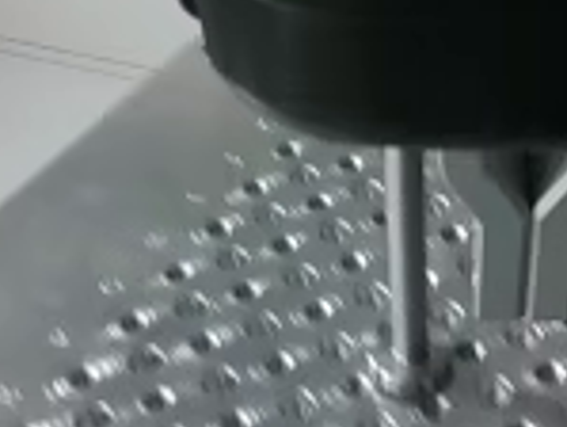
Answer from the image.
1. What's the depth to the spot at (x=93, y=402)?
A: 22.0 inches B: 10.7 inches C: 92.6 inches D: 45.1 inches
B: 10.7 inches
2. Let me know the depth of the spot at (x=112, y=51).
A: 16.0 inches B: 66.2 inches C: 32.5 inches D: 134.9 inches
B: 66.2 inches
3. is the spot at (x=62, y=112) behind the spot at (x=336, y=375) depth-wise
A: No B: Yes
B: Yes
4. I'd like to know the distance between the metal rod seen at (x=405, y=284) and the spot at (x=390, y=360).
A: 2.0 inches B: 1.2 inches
B: 1.2 inches
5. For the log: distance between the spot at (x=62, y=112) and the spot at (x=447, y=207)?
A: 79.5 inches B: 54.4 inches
B: 54.4 inches
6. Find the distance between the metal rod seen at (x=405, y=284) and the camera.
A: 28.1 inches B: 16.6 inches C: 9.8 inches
C: 9.8 inches
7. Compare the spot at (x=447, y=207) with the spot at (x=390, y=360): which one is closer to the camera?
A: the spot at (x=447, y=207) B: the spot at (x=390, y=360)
B: the spot at (x=390, y=360)
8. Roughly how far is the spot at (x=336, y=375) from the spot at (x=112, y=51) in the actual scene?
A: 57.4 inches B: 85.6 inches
A: 57.4 inches
